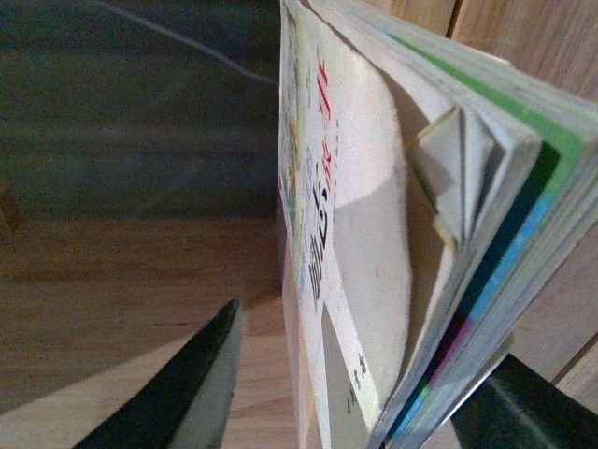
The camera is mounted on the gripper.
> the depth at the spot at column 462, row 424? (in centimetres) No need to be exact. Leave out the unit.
8
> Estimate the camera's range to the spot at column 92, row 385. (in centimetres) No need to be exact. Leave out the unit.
30
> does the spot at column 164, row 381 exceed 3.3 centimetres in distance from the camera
Yes.
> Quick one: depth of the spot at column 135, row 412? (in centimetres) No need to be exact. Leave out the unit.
6
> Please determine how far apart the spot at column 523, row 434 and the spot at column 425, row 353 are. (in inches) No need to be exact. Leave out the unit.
1
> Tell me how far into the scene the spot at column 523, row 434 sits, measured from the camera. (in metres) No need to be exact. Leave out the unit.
0.06
